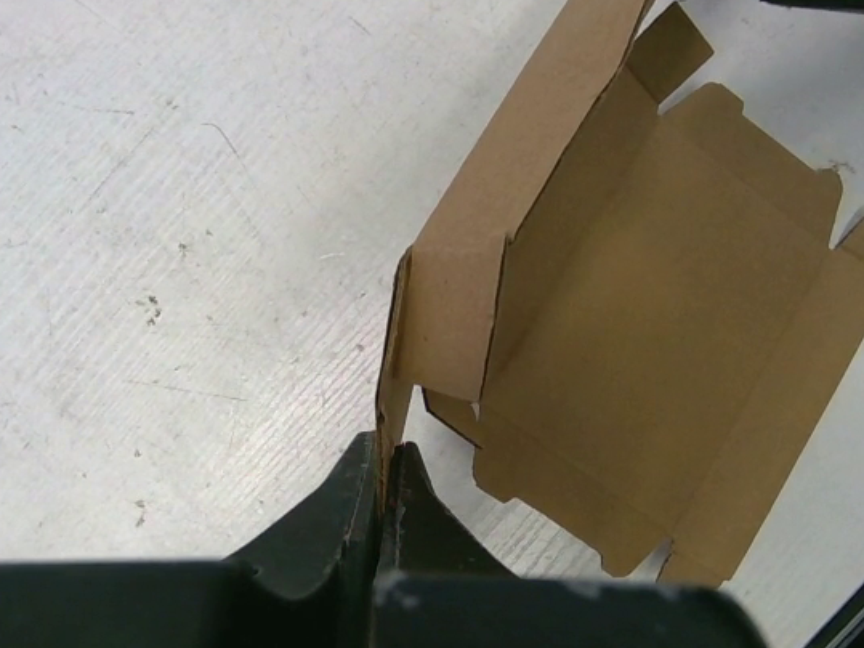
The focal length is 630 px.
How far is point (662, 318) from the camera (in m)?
0.221
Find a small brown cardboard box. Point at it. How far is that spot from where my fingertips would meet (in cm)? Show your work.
Where the fingertips would meet: at (387, 453), depth ≈ 14.9 cm
Small brown cardboard box: at (627, 310), depth ≈ 22.1 cm
Ahead = object depth − fingertip depth = 22.1 − 14.9 = 7.2 cm
Right of the fingertips ≈ 8.2 cm
Down from the fingertips ≈ -4.2 cm
Total distance = √(ahead² + right² + down²) = √(7.2² + 8.2² + (-4.2)²) = 11.7 cm
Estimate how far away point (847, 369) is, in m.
0.224
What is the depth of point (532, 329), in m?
0.220
